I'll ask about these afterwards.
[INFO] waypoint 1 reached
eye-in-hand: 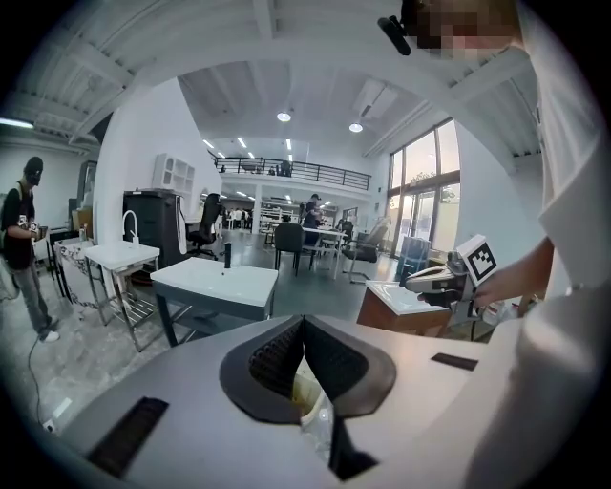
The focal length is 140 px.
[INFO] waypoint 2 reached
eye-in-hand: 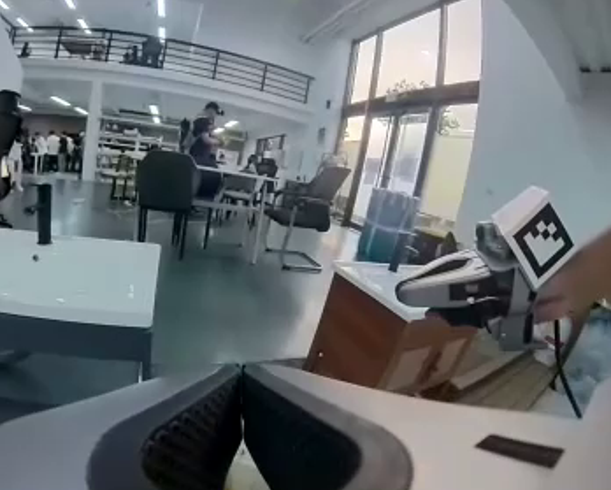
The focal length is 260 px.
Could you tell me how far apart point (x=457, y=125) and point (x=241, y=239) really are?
about 3.7 m
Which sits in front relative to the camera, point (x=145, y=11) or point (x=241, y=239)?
point (x=241, y=239)
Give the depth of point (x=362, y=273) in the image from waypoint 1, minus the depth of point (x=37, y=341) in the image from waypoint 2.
2.3 m
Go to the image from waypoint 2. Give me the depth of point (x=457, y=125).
about 3.8 m
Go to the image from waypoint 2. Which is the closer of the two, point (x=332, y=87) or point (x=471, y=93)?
point (x=471, y=93)
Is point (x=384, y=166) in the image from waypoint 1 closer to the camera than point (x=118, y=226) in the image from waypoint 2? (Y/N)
N
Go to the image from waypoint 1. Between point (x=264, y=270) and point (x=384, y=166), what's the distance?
about 6.9 m
